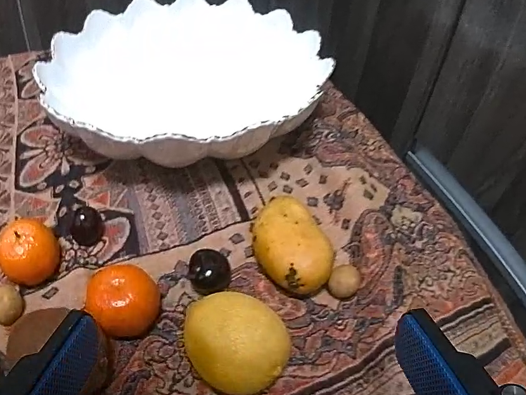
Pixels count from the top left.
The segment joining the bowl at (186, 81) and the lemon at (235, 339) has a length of 31 centimetres.
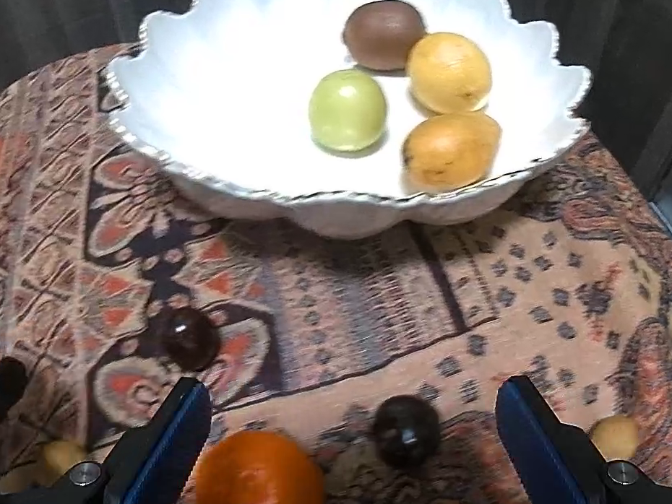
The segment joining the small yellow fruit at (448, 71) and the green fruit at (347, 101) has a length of 7 centimetres.
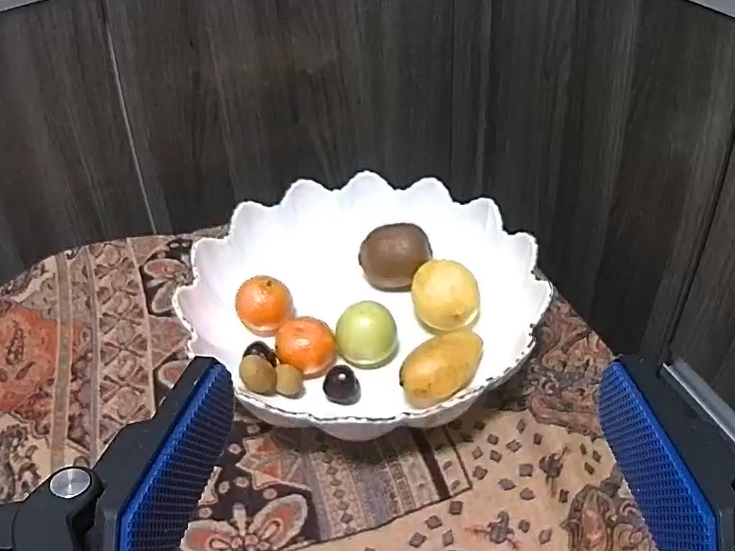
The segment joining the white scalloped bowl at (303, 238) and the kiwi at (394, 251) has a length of 9 centimetres.
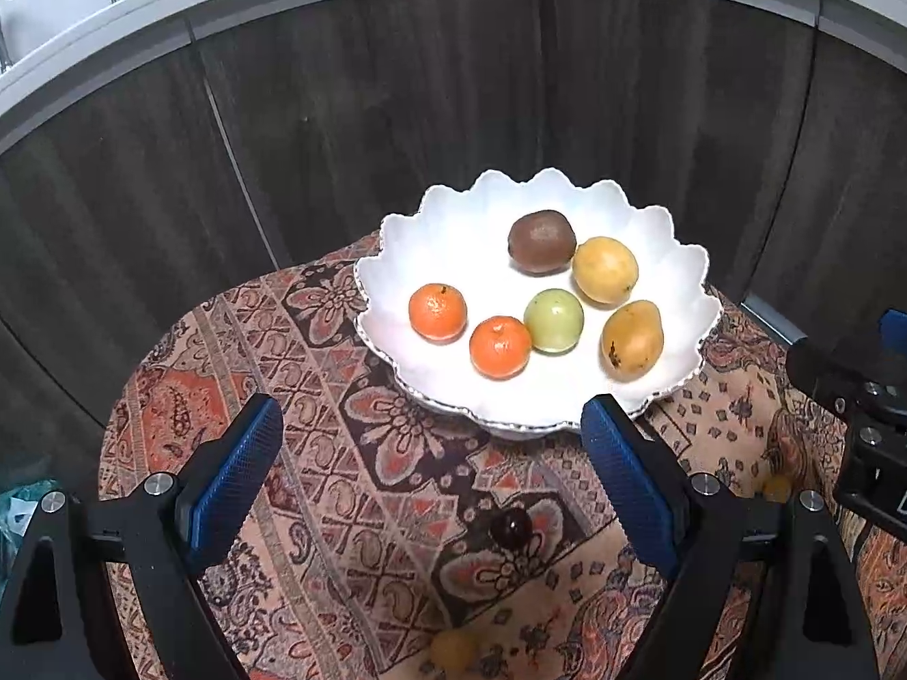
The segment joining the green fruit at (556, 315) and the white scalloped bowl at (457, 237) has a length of 14 centimetres.
